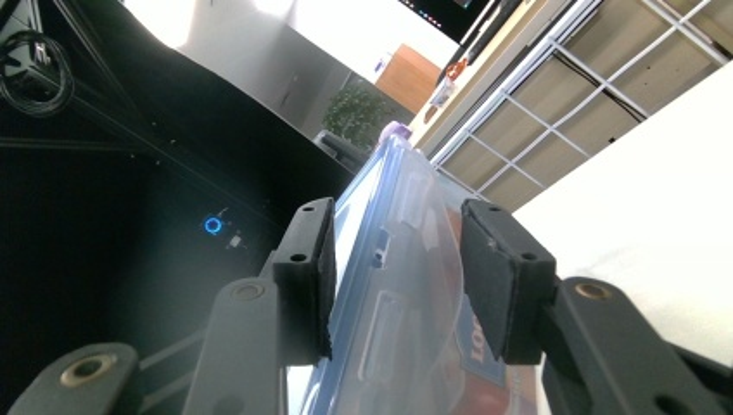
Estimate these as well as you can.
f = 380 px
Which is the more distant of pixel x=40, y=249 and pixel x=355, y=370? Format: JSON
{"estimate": "pixel x=40, y=249"}
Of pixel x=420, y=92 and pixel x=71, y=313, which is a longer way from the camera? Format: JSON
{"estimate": "pixel x=420, y=92"}
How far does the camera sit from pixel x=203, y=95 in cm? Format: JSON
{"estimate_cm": 130.3}
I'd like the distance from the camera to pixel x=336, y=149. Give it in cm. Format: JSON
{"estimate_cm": 205.0}
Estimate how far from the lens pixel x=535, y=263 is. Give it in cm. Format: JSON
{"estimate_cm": 7.2}
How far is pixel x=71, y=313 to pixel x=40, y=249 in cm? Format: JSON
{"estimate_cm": 22.6}
